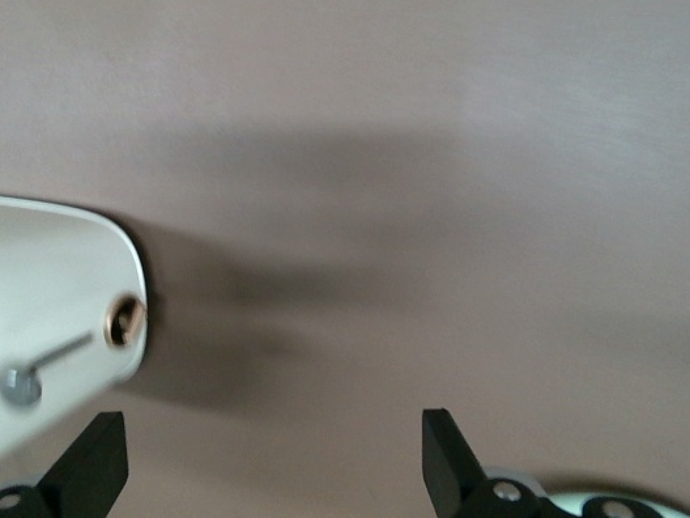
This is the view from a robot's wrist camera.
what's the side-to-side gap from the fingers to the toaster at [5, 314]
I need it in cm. left 15.8 centimetres
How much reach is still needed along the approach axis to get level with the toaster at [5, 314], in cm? 11.9 centimetres
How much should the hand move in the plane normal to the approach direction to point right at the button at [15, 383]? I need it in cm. left 15.1 centimetres / down 4.2 centimetres
